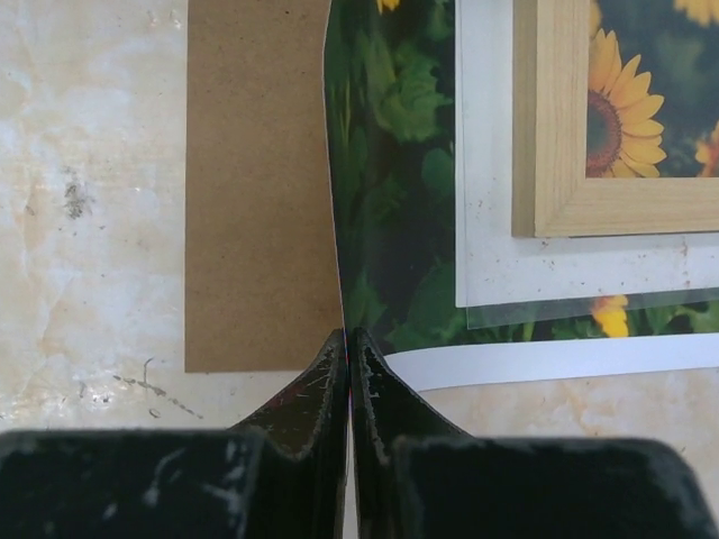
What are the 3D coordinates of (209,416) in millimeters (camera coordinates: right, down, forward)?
(-53, 52, 171)

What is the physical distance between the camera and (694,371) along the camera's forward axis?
8.82 inches

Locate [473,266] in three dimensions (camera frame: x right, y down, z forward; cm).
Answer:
(4.4, -0.1, 18.7)

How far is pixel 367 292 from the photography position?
0.172 metres

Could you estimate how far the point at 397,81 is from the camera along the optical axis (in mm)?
169

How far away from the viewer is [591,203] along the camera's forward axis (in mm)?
179

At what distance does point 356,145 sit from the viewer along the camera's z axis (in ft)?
0.551

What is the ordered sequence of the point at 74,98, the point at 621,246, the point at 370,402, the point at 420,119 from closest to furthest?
the point at 370,402, the point at 74,98, the point at 420,119, the point at 621,246

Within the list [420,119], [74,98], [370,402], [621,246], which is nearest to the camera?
[370,402]

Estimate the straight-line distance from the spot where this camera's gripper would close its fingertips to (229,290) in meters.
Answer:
0.048

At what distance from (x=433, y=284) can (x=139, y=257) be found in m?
0.103

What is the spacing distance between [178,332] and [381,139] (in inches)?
3.78

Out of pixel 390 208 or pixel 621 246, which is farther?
pixel 621 246

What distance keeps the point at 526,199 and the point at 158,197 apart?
0.129m

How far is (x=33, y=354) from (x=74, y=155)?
65mm

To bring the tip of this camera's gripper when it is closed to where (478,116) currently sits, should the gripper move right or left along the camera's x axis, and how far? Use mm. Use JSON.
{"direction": "right", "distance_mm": 47}

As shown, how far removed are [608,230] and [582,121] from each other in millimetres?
42

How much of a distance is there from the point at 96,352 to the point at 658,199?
21.2 cm

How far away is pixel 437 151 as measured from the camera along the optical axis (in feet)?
0.582

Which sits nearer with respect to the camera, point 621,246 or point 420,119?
point 420,119

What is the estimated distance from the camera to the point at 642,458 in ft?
0.112

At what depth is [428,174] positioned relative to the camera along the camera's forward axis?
0.177m

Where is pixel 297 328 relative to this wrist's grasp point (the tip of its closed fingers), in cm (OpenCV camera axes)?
(-2.0, 0.0, 2.5)

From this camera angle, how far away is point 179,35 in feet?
0.507

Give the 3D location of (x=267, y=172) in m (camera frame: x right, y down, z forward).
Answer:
(-0.031, -0.033, 0.166)

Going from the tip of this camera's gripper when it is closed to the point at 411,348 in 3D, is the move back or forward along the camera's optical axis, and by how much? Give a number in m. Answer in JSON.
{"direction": "forward", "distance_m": 0.035}

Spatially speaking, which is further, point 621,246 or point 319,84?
point 621,246
